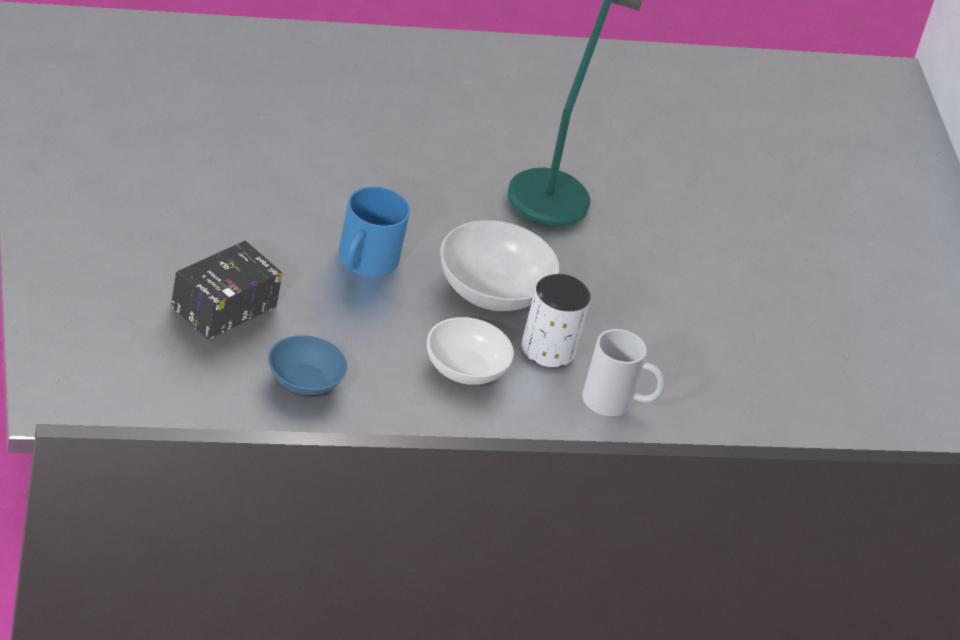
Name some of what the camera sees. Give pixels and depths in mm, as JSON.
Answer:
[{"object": "bowl", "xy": [307, 364], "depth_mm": 3986}]

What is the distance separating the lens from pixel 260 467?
3.359 metres

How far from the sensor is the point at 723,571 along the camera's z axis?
141.18 inches

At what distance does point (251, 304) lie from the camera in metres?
4.017

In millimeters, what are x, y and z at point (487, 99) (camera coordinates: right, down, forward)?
(11, -326, 4496)

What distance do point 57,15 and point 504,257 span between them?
30.97 inches

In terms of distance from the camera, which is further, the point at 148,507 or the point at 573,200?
the point at 573,200

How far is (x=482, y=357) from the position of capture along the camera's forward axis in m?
4.059

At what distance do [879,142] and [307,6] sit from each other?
4.821ft

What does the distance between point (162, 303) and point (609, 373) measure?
59.9cm

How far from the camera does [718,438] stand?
4.030 metres

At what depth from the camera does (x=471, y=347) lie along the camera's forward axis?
4066 millimetres

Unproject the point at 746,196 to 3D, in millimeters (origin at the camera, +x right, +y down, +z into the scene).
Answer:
(388, -180, 4434)

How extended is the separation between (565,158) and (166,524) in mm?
1220

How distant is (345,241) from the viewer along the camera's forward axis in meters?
4.136

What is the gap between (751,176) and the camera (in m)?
4.472

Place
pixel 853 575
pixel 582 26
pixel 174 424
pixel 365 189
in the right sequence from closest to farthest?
pixel 853 575
pixel 174 424
pixel 365 189
pixel 582 26

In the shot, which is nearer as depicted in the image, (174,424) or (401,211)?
(174,424)
